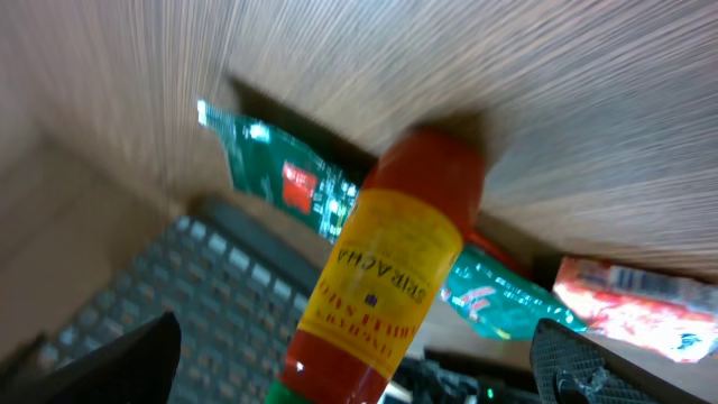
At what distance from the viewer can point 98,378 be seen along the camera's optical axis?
0.215 ft

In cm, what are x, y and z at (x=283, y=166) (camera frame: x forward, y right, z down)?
(27.5, -5.5, -2.6)

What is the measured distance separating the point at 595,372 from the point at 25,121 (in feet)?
2.811

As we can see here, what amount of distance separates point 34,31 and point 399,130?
38.9cm

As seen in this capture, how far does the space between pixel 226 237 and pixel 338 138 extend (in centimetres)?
27.2

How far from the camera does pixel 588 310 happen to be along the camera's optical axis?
0.212 metres

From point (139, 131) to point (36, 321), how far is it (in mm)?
510

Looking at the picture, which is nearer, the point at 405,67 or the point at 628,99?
the point at 628,99

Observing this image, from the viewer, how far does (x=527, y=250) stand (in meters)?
0.242

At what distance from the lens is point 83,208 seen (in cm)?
73.7

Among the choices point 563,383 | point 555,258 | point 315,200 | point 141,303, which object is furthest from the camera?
point 141,303

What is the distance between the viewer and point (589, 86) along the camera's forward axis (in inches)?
5.51

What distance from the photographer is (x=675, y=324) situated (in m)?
0.185

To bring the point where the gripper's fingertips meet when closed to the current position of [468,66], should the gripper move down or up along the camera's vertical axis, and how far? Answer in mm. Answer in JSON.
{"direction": "up", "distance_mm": 93}

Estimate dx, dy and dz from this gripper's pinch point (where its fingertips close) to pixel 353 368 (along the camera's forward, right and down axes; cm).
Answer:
(5.3, 0.0, 3.4)

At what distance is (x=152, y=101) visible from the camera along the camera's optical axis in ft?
1.138

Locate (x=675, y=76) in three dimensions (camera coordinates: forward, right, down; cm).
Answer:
(12.3, 11.0, -4.2)

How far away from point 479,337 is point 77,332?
427 millimetres

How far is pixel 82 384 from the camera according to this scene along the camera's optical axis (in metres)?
0.062

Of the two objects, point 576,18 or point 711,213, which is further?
point 711,213

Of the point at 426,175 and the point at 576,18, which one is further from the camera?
the point at 426,175

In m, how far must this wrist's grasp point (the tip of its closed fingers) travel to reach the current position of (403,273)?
0.067

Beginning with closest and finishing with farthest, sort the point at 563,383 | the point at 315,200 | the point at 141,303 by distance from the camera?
the point at 563,383 < the point at 315,200 < the point at 141,303

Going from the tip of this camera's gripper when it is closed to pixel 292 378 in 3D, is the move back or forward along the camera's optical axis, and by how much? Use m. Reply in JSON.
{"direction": "forward", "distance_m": 0.056}

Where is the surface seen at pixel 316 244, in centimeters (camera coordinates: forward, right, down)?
(43.5, -4.6, 5.1)

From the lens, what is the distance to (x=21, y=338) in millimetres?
655

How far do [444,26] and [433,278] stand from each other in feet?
0.356
